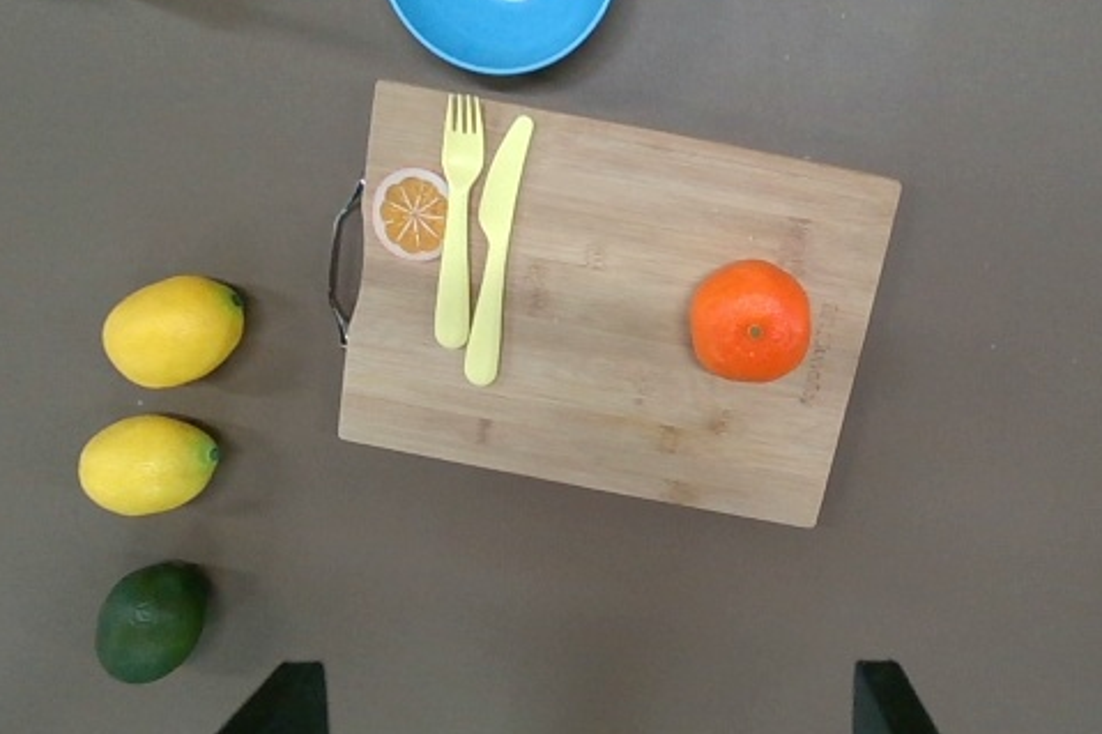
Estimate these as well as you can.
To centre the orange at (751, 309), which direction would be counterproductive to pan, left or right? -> Left.
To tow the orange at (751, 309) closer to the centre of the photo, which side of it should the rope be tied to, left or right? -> Left.
